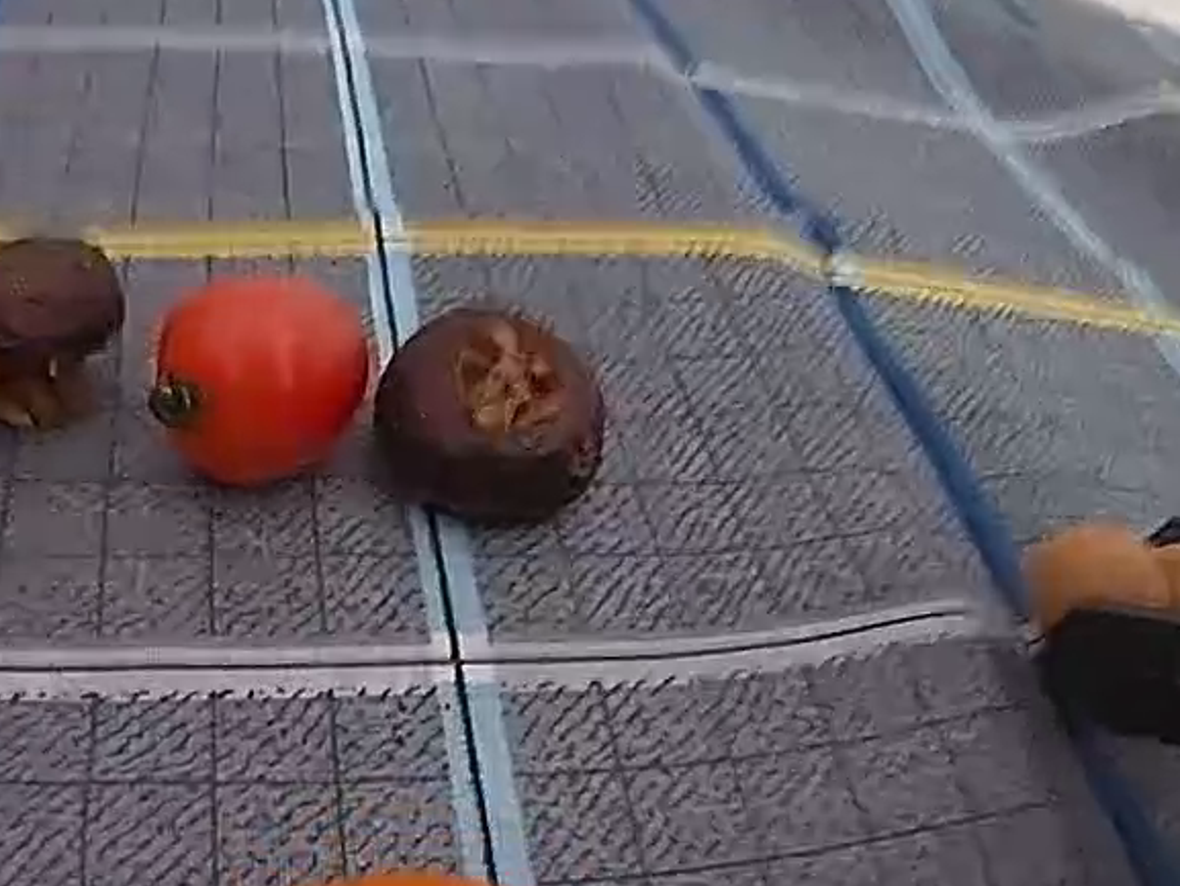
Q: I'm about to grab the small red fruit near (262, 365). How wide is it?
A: 3.2 centimetres
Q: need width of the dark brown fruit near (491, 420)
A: 3.5 centimetres
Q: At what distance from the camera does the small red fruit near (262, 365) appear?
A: 18.0 centimetres
